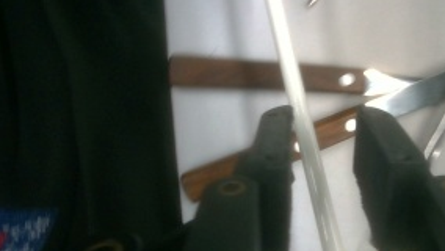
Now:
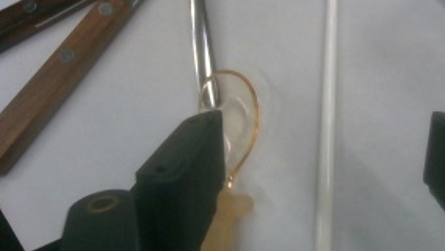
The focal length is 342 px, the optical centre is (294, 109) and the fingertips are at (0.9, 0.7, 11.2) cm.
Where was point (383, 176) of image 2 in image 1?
out of view
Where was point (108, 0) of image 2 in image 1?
[357, 117]
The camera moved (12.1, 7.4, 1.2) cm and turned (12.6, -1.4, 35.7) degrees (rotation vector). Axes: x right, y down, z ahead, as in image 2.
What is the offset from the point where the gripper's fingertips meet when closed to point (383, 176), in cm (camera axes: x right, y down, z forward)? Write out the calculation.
Match in image 1: out of view, so can't triangulate
Depth by eye ≈ 14.7 cm
Right of the camera = (x - centre x) · depth / focal length = (383 - 294) · 14.7 / 342 = 3.8 cm
Down from the camera = (y - centre y) · depth / focal length = (176 - 109) · 14.7 / 342 = 2.9 cm
From the fingertips = (right, down, depth) - fingertips = (3.8, 2.9, 14.7) - (0.9, 0.7, 11.2) = (2.9, 2.2, 3.5) cm
Between the fingers? no
